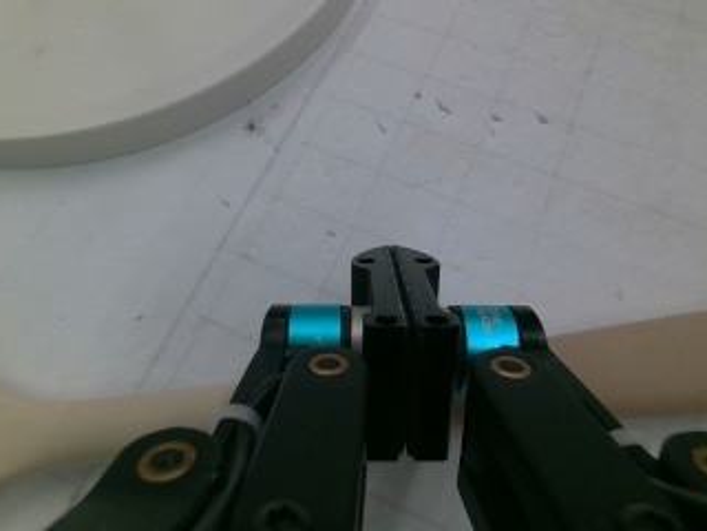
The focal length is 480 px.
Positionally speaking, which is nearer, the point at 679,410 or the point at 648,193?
the point at 679,410

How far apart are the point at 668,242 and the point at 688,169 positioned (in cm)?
2.7

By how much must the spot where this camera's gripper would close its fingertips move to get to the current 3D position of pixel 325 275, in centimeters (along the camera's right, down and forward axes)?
(-1.5, -0.5, 1.4)

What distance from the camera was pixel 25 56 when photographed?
0.465 ft

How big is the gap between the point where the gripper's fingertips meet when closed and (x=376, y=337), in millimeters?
41

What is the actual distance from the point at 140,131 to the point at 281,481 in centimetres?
12.1

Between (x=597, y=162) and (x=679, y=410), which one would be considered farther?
(x=597, y=162)

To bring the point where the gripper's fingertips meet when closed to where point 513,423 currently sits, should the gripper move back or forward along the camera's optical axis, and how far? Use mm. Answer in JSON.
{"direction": "back", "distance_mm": 59}

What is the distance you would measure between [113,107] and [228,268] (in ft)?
0.19

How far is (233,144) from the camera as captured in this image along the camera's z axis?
0.14 m

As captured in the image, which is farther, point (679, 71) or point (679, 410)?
point (679, 71)

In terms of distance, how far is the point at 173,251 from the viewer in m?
0.13

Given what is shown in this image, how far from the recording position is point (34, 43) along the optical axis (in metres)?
0.14

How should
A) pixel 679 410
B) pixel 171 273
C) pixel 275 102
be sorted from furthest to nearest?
1. pixel 275 102
2. pixel 171 273
3. pixel 679 410

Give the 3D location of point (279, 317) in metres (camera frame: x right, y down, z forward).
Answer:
(-0.012, 0.008, 0.078)

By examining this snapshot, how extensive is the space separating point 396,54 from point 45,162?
11.4 cm

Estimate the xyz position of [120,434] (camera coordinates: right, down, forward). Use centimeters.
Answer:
(-4.7, 3.4, 9.6)

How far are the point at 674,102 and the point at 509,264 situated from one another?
0.08 metres

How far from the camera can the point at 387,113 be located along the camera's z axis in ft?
0.49

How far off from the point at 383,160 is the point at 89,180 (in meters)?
0.09

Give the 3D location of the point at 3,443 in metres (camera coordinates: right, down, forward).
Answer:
(-0.072, 0.036, 0.096)

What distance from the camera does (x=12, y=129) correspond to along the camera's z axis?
0.13 meters

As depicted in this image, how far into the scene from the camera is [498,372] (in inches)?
2.53

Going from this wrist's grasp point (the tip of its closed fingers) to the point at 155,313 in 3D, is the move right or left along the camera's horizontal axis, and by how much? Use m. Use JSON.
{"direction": "left", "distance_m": 0.059}

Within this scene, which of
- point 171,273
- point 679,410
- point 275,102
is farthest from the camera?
point 275,102

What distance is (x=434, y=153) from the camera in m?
0.14

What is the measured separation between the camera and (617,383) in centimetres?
10.3
